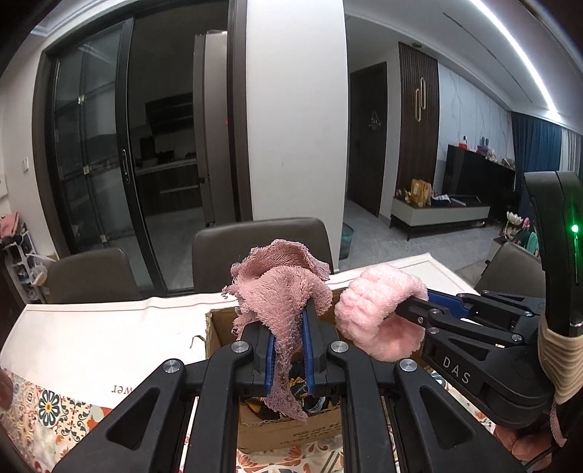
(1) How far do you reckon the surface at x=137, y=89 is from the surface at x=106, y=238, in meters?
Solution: The distance from the surface at x=137, y=89 to the surface at x=106, y=238 is 2.61 m.
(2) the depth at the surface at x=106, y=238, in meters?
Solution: The surface at x=106, y=238 sits 1.21 m from the camera.
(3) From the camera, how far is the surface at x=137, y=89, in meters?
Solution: The range from the camera to the surface at x=137, y=89 is 2.10 m.
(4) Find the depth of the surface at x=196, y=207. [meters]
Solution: Looking through the camera, the surface at x=196, y=207 is about 3.07 m away.
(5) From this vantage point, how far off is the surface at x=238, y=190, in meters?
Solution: The z-distance from the camera to the surface at x=238, y=190 is 1.24 m.
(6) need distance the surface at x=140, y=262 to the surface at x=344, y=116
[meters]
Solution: The distance separating the surface at x=140, y=262 and the surface at x=344, y=116 is roughly 1.71 m.
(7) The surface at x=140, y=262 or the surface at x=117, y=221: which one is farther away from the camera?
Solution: Between the surface at x=140, y=262 and the surface at x=117, y=221, the more distant from the lens is the surface at x=140, y=262.
